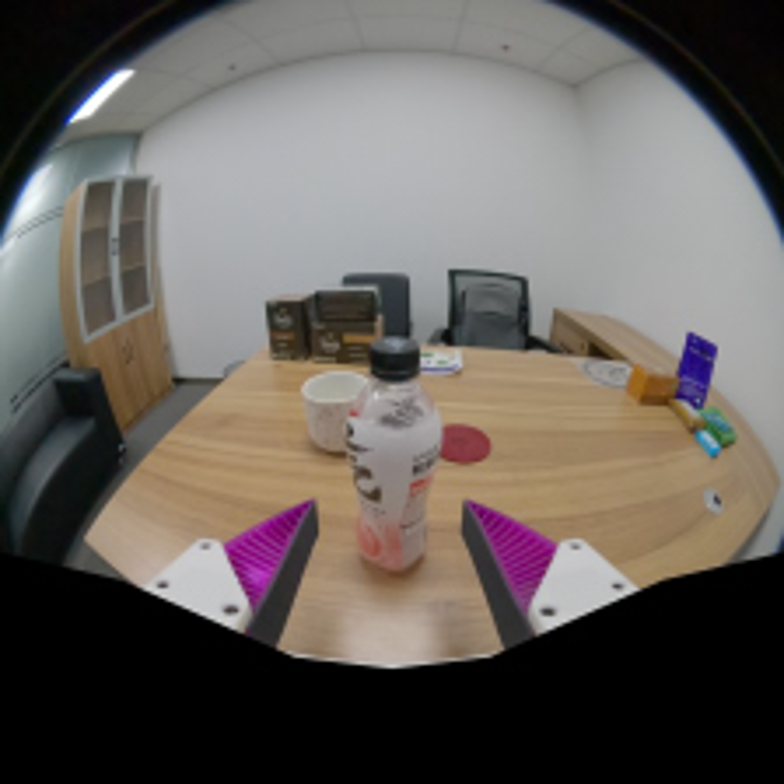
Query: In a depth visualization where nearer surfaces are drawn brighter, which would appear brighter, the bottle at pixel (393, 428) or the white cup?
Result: The bottle
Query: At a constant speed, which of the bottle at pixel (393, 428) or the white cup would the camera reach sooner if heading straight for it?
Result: The bottle
